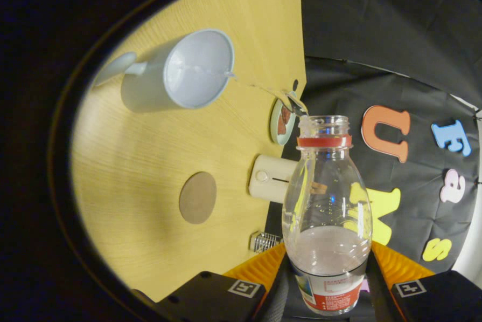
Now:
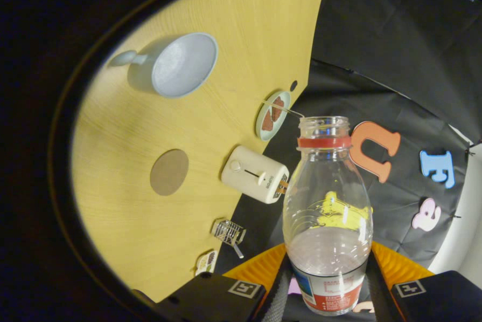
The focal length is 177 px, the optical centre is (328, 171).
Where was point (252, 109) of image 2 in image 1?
[264, 115]
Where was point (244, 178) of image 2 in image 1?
[272, 187]
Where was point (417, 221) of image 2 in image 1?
[444, 194]
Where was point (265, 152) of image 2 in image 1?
[283, 156]
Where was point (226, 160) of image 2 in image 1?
[250, 172]
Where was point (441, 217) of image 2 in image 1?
[466, 186]
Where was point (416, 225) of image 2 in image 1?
[444, 198]
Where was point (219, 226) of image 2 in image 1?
[257, 241]
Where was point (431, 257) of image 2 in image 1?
[465, 228]
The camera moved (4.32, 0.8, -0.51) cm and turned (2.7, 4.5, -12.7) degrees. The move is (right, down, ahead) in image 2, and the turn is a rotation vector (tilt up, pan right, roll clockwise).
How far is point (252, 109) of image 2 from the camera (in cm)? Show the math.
In image 1: (264, 115)
Lens distortion: too large to triangulate
Depth ≈ 41.6 cm
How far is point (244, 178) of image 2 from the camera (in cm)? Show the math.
In image 1: (272, 187)
Lens distortion: too large to triangulate
Depth ≈ 41.0 cm
